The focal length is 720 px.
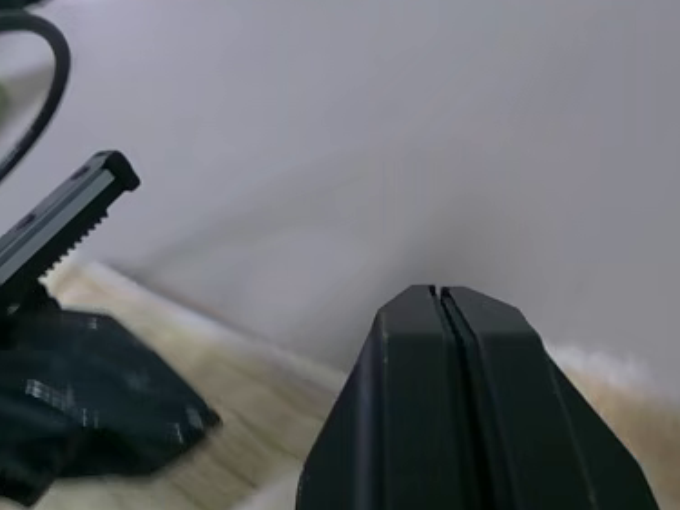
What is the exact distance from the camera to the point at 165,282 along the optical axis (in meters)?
0.285

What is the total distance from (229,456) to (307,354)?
0.040m

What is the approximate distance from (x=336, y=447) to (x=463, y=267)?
0.552ft

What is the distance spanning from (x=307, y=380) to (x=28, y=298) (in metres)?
0.083

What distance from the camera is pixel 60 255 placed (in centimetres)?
18.4

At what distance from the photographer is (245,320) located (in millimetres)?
249

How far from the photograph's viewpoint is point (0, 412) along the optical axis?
0.492ft

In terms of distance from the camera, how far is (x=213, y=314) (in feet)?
0.847

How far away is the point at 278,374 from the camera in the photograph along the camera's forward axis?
223 mm

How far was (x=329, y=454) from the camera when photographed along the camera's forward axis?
0.220 ft

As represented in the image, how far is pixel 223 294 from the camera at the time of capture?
10.41 inches

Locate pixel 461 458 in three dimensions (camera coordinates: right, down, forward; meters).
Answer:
(0.011, 0.018, 0.064)

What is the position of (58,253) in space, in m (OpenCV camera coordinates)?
(-0.071, -0.001, 0.183)

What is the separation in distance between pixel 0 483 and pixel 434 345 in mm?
132

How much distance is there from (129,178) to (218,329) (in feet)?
0.218

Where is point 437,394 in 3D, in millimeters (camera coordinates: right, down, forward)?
(9, 13, 69)

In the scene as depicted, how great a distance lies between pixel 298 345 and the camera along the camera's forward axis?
0.232 m
